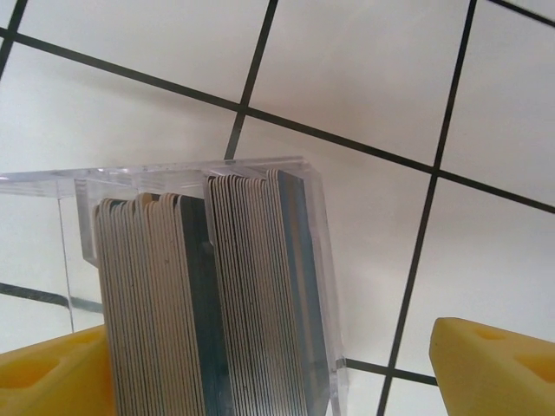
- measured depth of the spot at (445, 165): 17 cm.
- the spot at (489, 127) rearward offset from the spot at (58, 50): 3 cm.
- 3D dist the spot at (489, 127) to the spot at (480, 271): 7 cm.
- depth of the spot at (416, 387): 16 cm.
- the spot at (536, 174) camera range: 18 cm.
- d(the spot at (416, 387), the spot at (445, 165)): 11 cm.
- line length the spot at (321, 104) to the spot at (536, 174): 12 cm.
